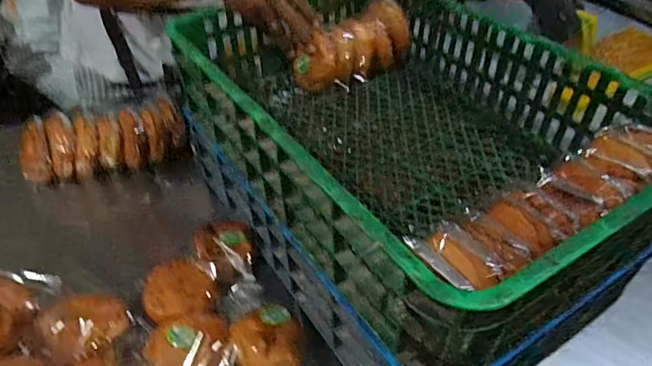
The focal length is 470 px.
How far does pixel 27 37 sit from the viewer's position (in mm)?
2432

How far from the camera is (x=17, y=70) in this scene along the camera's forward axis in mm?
2454

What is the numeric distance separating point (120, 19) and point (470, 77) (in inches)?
30.23

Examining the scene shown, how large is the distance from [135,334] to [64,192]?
0.409 m

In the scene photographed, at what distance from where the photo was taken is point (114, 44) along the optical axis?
1097 millimetres

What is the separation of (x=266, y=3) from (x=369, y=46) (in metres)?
0.186

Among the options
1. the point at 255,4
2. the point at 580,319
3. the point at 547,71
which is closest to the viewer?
the point at 580,319

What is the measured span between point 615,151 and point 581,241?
264mm

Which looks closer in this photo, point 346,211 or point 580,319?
point 346,211

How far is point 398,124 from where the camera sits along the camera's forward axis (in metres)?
0.760

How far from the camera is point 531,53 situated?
69.0 cm

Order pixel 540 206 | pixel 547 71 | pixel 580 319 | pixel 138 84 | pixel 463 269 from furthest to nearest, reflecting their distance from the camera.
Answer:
pixel 138 84, pixel 547 71, pixel 580 319, pixel 540 206, pixel 463 269

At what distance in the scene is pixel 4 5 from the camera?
236.1 cm

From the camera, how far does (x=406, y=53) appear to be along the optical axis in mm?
864

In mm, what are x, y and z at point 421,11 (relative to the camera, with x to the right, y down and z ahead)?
(171, -304, 851)

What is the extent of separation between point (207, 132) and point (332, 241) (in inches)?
13.47

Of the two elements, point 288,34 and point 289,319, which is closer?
point 289,319

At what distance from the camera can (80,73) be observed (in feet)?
3.753

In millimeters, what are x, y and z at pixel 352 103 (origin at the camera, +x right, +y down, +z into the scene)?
(46, -135, 809)

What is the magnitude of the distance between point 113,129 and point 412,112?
1.737 ft

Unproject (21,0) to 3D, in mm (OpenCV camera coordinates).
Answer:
(-1485, -887, 2372)

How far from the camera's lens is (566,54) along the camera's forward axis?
0.646 m

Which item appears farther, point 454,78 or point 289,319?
point 454,78
